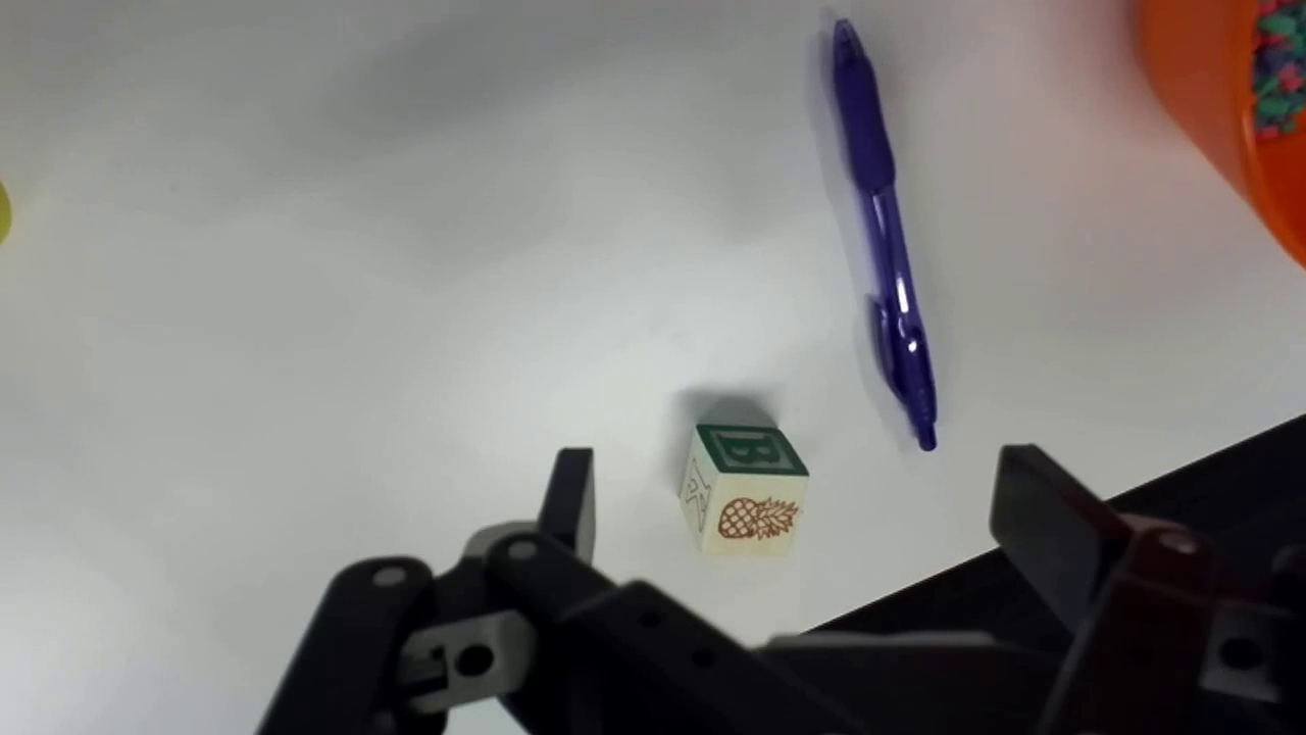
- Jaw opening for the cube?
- I'd say 4.0cm.
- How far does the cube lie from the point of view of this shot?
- Its depth is about 22.0cm.
